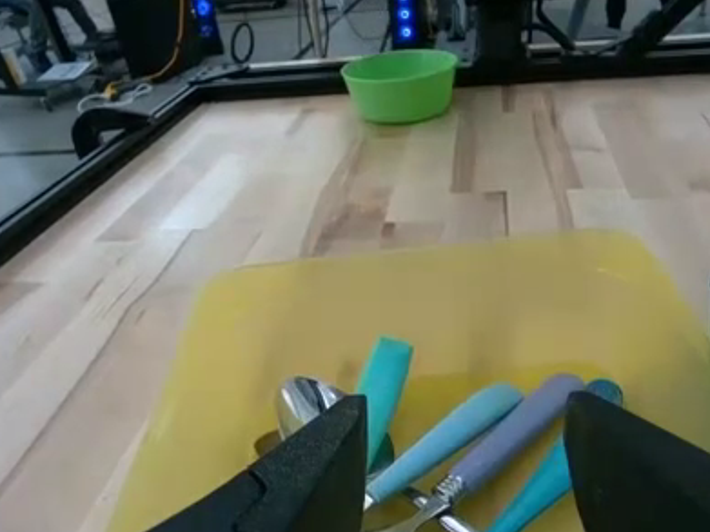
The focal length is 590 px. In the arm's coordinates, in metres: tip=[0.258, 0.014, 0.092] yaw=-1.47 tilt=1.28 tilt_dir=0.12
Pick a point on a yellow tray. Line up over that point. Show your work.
Yellow tray: pixel (531, 307)
Spot straight below the gripper: below the image
Gap right in the image ≈ 0.036 m
Gap up in the image ≈ 0.135 m
Image right, in the arm's axes = (cos(yaw), sin(yaw)) = (cos(-1.47), sin(-1.47)) = (0.101, -0.995)
Image up, in the arm's axes = (-sin(yaw), cos(yaw)) = (0.995, 0.101)
Move = gap right × image right + gap up × image up = 0.036 × (0.101, -0.995) + 0.135 × (0.995, 0.101) = (0.138, -0.022) m
Target = tip + move = (0.258, 0.014) + (0.138, -0.022) = (0.396, -0.008) m
Distance to move = √(0.138² + (-0.022)²) = 0.140 m
Lined up before the move (within 0.02 m)? 0.140 ≥ 0.02, so no
